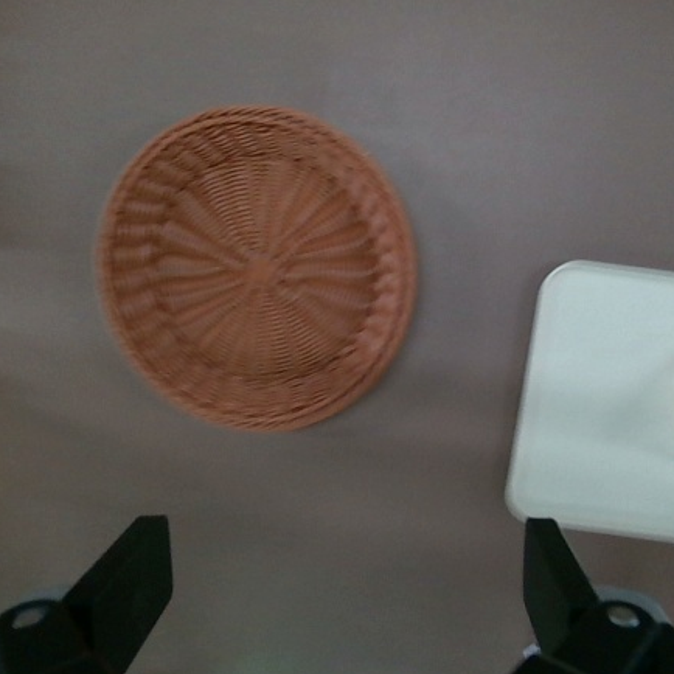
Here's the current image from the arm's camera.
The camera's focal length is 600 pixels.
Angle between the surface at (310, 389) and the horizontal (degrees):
49°
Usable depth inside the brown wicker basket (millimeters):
44 millimetres
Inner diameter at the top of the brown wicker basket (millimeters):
275 millimetres
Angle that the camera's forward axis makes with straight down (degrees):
13°
